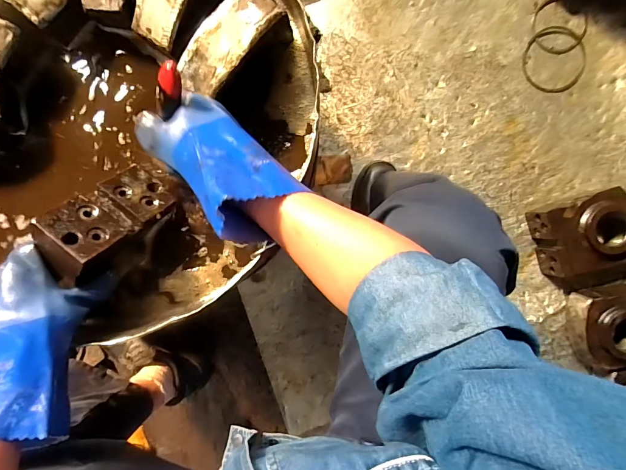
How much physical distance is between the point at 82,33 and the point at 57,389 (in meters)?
0.43

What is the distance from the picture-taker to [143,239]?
0.47 metres

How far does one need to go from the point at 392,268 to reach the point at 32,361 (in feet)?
1.10

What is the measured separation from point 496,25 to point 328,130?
42.8 cm

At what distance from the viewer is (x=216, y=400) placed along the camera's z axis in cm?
77.0

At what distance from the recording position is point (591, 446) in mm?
149

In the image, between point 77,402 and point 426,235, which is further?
point 77,402

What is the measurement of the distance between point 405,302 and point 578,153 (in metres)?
0.73

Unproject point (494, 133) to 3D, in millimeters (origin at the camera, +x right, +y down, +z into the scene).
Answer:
(381, -215, 768)

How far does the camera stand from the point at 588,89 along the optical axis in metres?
0.77

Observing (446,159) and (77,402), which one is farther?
(446,159)

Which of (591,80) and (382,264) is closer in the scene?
(382,264)

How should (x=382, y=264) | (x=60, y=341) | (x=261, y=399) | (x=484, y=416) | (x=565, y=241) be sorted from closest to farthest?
1. (x=484, y=416)
2. (x=382, y=264)
3. (x=60, y=341)
4. (x=565, y=241)
5. (x=261, y=399)

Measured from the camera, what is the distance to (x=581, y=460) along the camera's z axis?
0.479 feet

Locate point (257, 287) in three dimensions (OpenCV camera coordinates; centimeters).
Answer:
(-11.6, 10.8, 74.4)

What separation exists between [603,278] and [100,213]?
0.86 metres

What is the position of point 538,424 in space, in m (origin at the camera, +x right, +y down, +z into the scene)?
(0.097, 0.081, 0.157)

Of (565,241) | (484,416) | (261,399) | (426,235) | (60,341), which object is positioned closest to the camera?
(484,416)

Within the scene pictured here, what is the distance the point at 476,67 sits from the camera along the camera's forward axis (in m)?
0.77

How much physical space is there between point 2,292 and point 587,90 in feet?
3.44

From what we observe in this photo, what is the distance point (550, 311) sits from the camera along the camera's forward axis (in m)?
0.74

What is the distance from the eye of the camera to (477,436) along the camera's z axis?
16.5 centimetres

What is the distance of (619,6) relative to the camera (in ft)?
2.57
